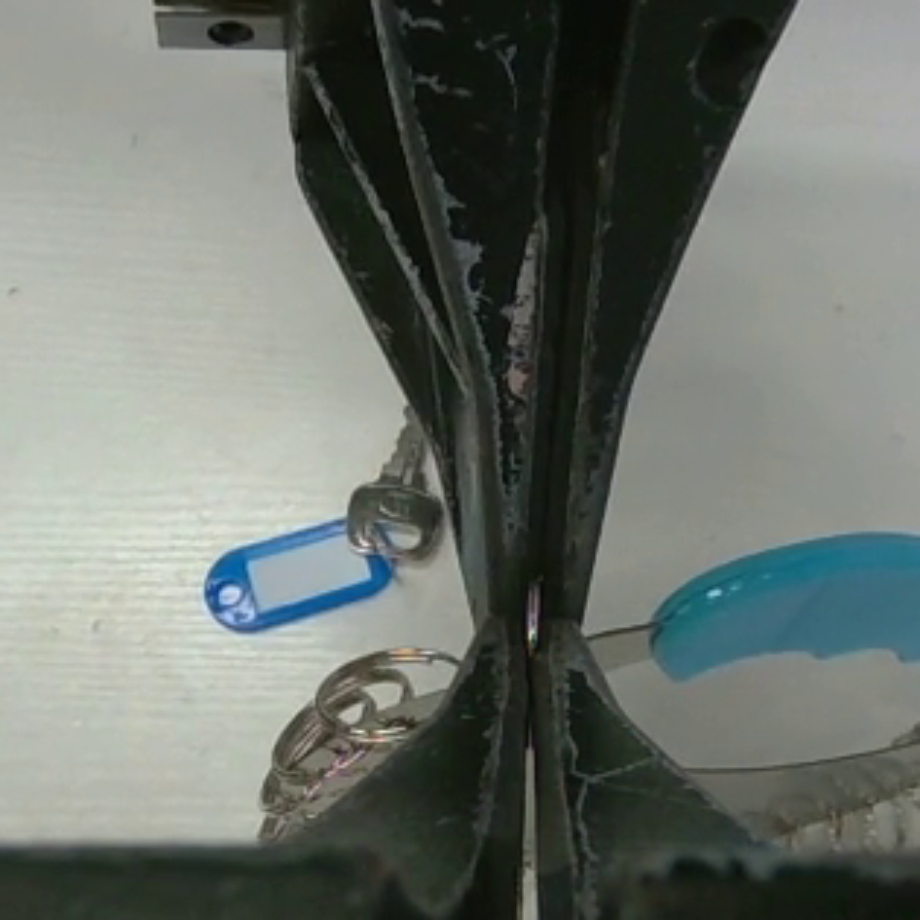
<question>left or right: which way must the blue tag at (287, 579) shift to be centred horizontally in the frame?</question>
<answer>Right</answer>
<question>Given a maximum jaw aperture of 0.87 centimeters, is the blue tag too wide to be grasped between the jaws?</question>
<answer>Yes</answer>
